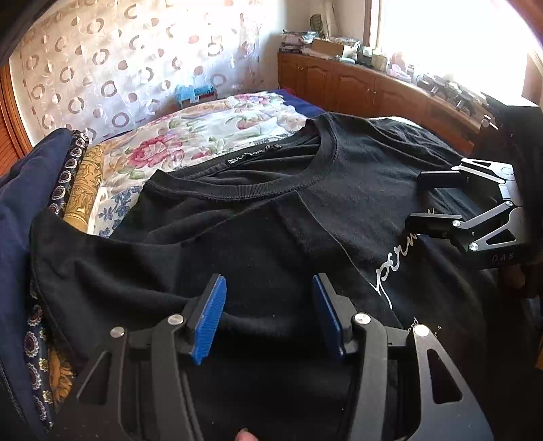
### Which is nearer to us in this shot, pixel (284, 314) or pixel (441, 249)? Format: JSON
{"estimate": "pixel (284, 314)"}

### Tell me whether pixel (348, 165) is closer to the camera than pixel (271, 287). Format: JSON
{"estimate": false}

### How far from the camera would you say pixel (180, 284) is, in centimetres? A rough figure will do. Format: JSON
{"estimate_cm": 12}

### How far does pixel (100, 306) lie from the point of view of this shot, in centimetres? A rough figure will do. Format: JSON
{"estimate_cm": 10}

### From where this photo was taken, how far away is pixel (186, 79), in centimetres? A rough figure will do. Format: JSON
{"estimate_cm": 134}

